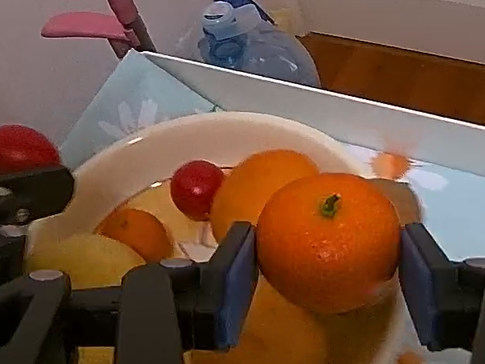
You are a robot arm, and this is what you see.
For the small red cherry tomato seen at x=195, y=188, the stationary target, which direction must the stemmed orange mandarin be moved horizontally in the image?
Left.
The round cream ceramic bowl seen at x=146, y=142 doesn't move. Which way, right or left, does the stemmed orange mandarin need to travel in the image to reach it?
Left.
Is the stemmed orange mandarin at a larger or smaller distance from the camera than the round cream ceramic bowl seen at x=146, y=142? Say farther or closer.
Closer.
If the small red cherry tomato seen at x=195, y=188 were pushed to the stemmed orange mandarin, would it move closer to the viewer or farther from the viewer?
Closer.
With fingers that open to 1 centimeter, is the stemmed orange mandarin narrow enough for the gripper to close around it?
No.
